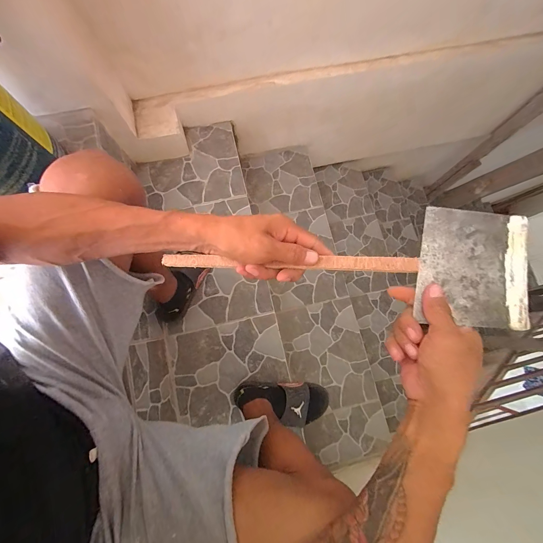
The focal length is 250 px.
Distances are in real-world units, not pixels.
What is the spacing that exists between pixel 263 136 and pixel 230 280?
1.931 ft

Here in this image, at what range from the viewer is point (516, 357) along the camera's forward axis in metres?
1.468

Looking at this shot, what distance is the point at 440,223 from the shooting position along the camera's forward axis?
11.55 inches

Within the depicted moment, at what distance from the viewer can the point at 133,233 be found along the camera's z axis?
271 millimetres

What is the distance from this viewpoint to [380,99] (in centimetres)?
93.5

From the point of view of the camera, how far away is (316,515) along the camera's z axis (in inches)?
10.49

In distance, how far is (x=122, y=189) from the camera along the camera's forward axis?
320 millimetres

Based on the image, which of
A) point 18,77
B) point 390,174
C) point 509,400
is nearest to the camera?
point 18,77

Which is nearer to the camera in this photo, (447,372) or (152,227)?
(447,372)

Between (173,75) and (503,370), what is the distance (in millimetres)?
2092

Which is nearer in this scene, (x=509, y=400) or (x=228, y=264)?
(x=228, y=264)

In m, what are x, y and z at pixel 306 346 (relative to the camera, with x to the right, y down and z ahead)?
(0.132, 0.282, 0.952)

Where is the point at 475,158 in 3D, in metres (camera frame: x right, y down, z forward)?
(1.130, -0.624, 1.402)

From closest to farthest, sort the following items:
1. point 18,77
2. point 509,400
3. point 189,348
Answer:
point 18,77, point 189,348, point 509,400

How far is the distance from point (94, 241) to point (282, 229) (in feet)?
0.657

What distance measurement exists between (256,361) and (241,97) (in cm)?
82.2

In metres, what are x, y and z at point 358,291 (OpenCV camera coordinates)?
(0.415, 0.094, 1.204)

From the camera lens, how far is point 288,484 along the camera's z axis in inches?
12.20

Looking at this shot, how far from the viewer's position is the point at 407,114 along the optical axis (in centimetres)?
102.8

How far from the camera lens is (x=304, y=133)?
1.014 m

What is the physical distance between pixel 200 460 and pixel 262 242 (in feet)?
1.081

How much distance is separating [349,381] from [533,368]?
1233 millimetres

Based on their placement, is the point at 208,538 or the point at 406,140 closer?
the point at 208,538
